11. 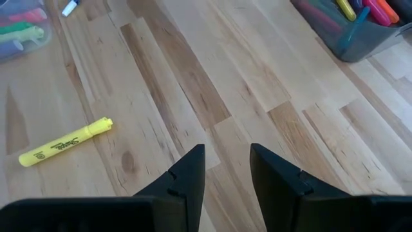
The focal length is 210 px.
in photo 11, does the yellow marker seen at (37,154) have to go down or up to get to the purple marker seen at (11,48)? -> up
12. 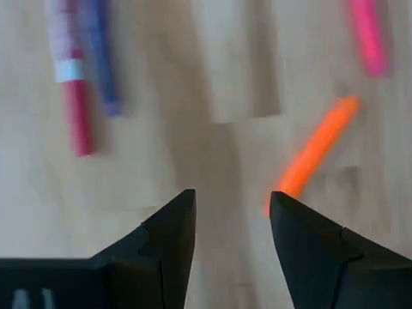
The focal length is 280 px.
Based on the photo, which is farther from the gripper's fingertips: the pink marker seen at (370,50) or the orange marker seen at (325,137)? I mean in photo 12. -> pink marker
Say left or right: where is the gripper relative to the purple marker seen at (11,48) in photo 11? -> right
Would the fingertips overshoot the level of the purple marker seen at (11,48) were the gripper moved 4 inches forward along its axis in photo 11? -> no
